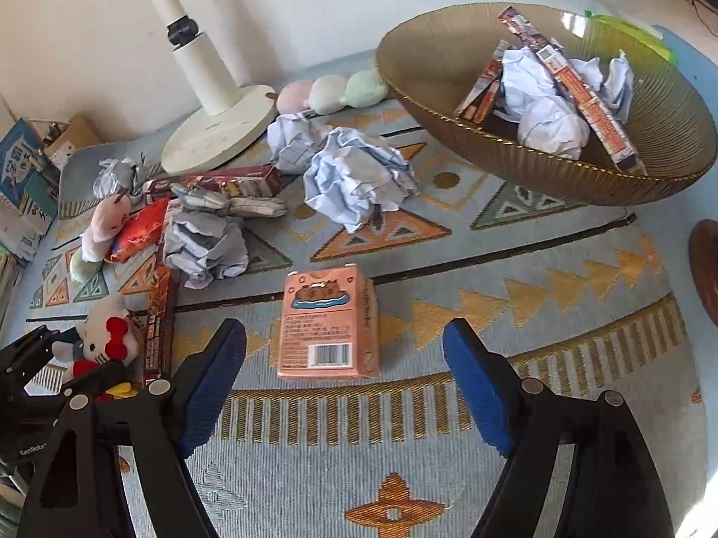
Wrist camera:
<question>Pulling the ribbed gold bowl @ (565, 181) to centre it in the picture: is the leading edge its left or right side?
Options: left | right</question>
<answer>left</answer>
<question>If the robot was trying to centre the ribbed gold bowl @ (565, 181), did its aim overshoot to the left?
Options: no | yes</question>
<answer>yes</answer>
